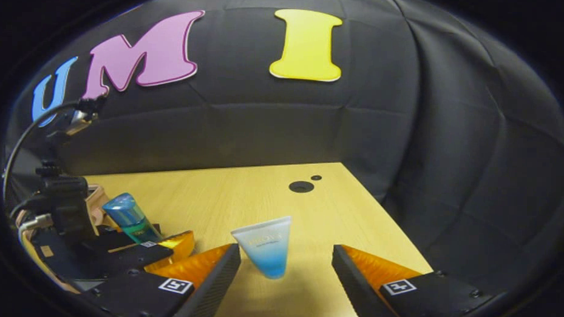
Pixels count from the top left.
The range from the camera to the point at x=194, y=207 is 11.5 inches.
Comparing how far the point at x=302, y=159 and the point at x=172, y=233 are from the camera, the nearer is the point at x=172, y=233.
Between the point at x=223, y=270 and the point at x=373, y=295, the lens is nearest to the point at x=373, y=295.
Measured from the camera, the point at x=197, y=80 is 13.6 inches away.
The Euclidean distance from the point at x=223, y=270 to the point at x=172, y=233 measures 7.7 inches.
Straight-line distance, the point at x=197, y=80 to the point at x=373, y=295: 18.6 inches.
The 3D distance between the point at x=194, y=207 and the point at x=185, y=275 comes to 9.5 inches.
